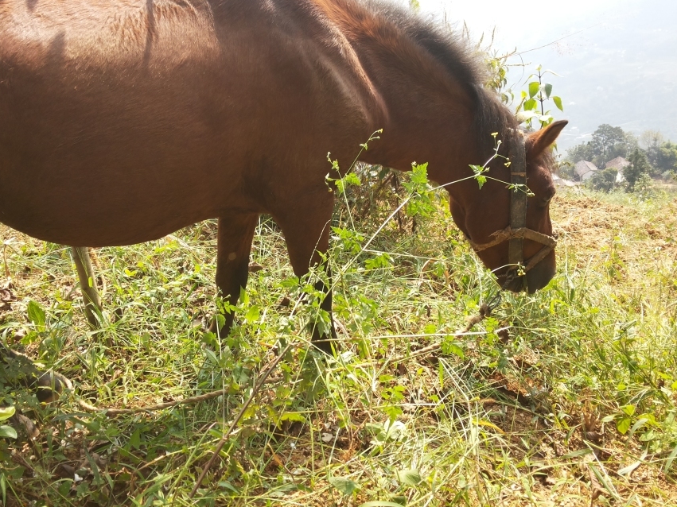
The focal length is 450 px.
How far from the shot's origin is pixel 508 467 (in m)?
2.27

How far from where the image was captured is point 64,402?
232cm

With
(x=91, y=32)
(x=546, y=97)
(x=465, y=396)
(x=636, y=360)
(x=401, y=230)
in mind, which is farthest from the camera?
(x=401, y=230)

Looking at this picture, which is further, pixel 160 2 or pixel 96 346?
pixel 96 346

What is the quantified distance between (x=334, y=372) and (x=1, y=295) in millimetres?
2742

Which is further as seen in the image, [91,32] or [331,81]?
[331,81]

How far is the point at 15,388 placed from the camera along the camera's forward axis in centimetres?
221

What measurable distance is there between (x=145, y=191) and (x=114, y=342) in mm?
1218

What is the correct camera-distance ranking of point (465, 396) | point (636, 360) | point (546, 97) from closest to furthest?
point (465, 396), point (636, 360), point (546, 97)

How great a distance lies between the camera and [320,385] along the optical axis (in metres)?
2.12

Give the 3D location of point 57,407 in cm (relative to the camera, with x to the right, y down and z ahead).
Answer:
(-147, 80, 229)

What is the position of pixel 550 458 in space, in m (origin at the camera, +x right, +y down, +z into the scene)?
(1.08, 1.05, 2.39)

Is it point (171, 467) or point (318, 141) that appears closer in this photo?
point (171, 467)

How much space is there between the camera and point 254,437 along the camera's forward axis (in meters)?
2.26

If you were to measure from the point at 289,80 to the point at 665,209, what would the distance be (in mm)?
6936

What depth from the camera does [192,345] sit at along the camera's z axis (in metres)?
2.70

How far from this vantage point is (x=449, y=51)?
297 cm

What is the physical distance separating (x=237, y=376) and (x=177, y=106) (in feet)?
4.19

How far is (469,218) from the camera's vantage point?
3.18 metres

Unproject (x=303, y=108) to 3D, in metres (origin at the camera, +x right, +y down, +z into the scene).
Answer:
(-0.19, -0.79, 2.44)

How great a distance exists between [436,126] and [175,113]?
165cm

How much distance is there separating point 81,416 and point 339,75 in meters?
2.28

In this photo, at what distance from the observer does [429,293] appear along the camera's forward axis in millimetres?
3708
